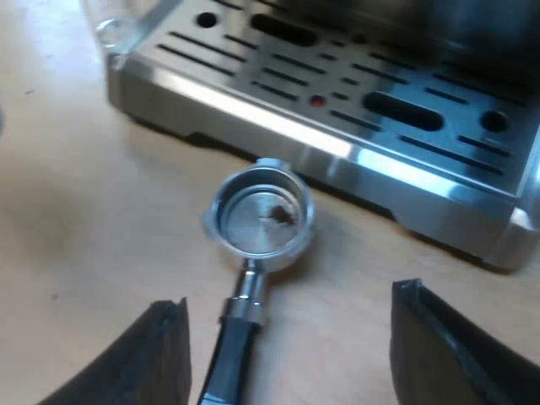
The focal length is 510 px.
- Using depth, how far is the basket at <258, 219> from the slotted steel drip tray at <337, 101>? Tell me briefly.
- Straight line: 10.2 cm.
- How far is the slotted steel drip tray at <337, 101> from me, looking through this camera? Tell me briefly.
- It's 34.8 cm away.
- How far off is point <62, 225> from whoever took this picture? Tell me briefly.
- About 36.3 cm.
- Depth to the small red float button at <317, 101>, please. Tell me briefly.
- 35.3 cm or so.
- hey which is further back, point <202, 150> or point <461, 353>
Tell me briefly.
- Point <202, 150> is further.
- Which of these is closer to the viewer: point <191, 110> or the basket at <258, 219>? Tell me briefly.
- The basket at <258, 219> is nearer the lens.
- How far does the camera sit from point <114, 86>? Tell me briefly.
- 38.3 cm, roughly.
- distance the small red float button at <317, 101> and point <114, 86>
Tell me briefly.
- 15.2 cm
